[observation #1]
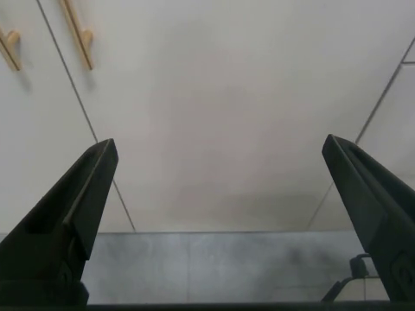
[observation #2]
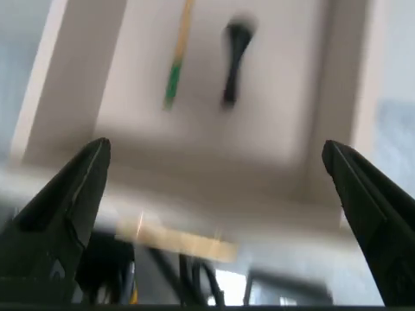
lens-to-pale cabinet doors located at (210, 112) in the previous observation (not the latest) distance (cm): 41.1
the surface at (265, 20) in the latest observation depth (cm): 46.1
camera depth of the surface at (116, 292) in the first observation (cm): 74.8
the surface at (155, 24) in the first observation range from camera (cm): 31.1
